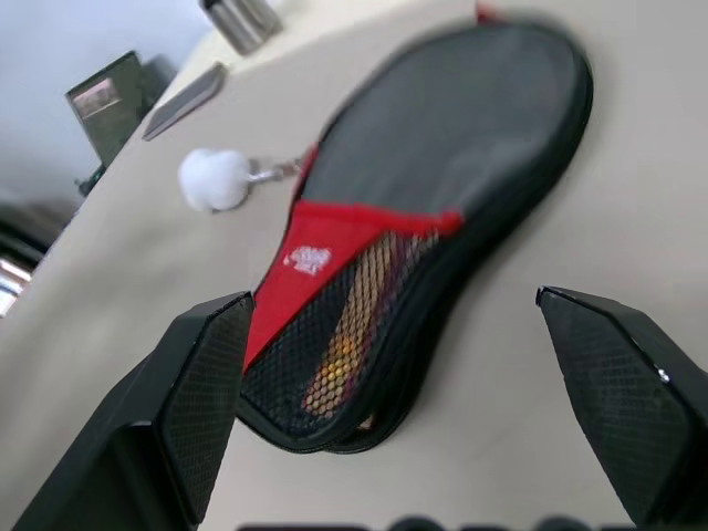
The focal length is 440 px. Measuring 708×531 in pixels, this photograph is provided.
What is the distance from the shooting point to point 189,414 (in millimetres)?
68

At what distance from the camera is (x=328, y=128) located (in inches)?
12.21

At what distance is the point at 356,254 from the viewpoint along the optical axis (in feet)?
0.68

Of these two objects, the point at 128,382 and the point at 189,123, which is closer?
the point at 128,382

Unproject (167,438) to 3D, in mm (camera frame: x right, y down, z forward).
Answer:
(-25, 24, 61)

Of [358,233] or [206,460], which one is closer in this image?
[206,460]

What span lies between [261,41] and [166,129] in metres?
0.18

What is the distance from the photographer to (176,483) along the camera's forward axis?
0.06 meters

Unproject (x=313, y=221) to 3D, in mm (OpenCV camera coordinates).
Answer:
(-20, -25, 246)

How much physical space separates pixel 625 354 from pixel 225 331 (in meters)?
0.07

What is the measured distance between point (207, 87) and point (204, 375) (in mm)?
606

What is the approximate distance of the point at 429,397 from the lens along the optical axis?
0.600ft

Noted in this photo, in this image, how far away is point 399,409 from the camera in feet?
0.58

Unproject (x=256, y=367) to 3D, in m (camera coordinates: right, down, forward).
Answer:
(-0.044, 0.048, 0.207)

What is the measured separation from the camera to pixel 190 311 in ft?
0.28

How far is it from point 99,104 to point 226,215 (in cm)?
70.0

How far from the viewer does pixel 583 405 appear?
3.42 inches

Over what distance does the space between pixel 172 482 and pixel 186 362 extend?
17 millimetres

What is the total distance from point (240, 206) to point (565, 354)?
1.046ft

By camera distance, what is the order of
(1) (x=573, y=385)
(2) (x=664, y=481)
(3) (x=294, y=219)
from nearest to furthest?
(2) (x=664, y=481), (1) (x=573, y=385), (3) (x=294, y=219)

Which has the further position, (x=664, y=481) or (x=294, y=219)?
(x=294, y=219)

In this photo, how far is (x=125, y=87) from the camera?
84.3cm

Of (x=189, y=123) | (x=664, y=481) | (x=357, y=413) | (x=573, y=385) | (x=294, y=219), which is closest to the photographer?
(x=664, y=481)
